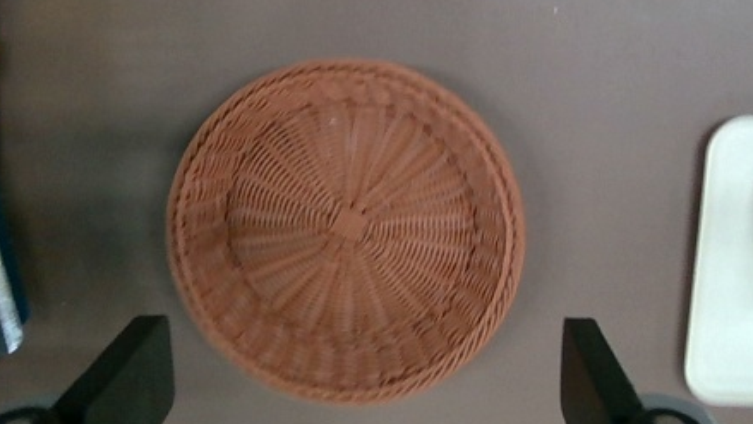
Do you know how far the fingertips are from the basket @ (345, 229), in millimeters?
423
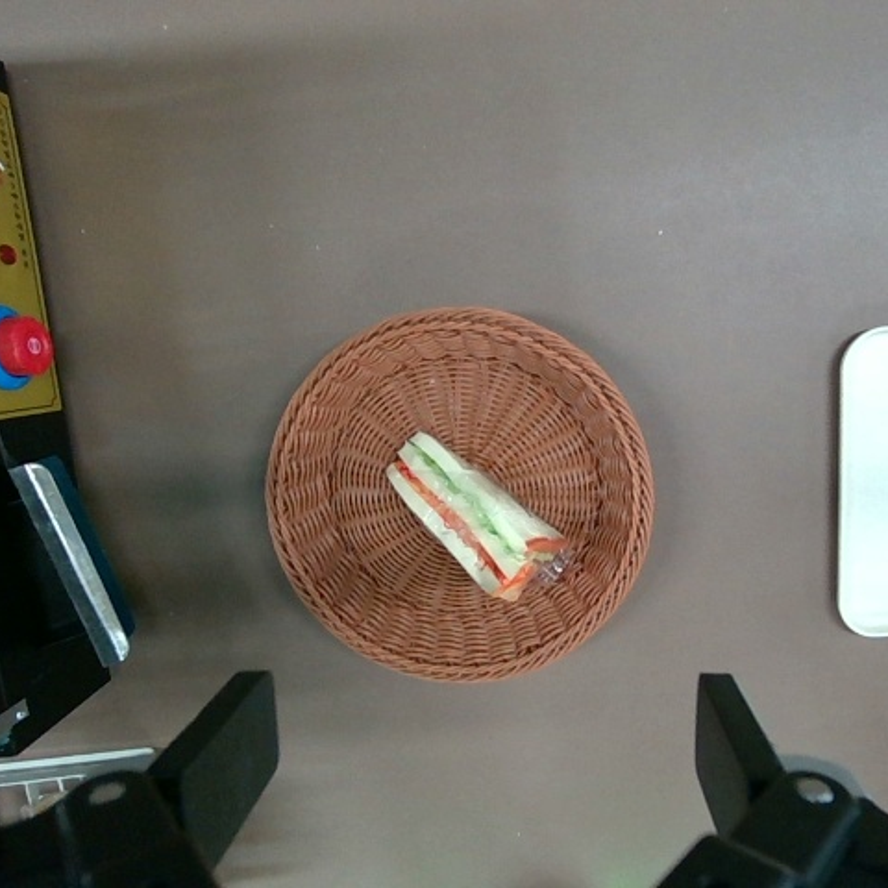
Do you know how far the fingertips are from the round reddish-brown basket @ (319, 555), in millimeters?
443
